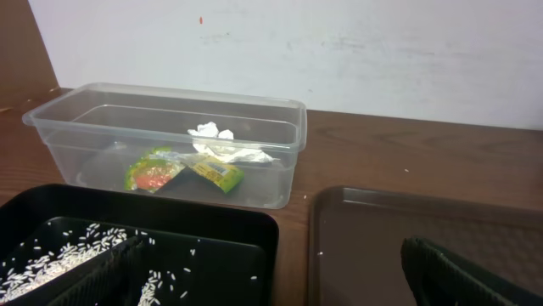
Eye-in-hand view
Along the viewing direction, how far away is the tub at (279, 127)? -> I'd say 40.4 centimeters.
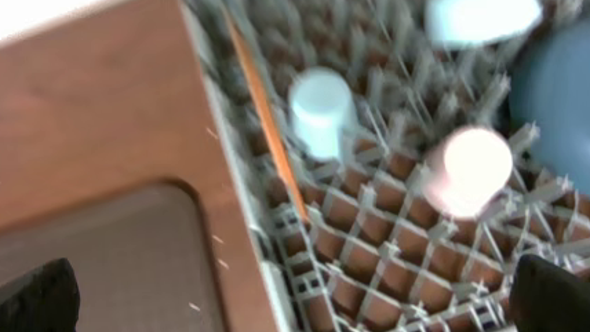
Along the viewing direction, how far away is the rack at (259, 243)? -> I'd say 39.7 centimeters.
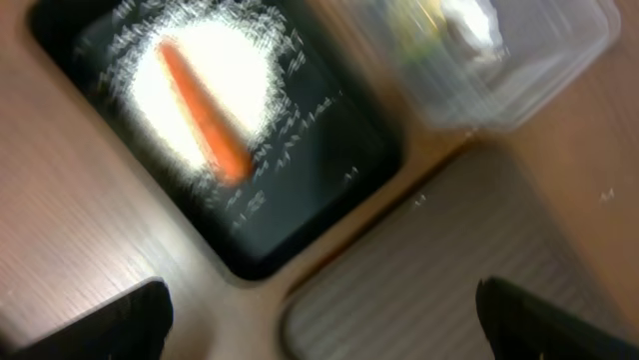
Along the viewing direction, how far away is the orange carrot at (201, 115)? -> I'd say 27.0 centimeters.
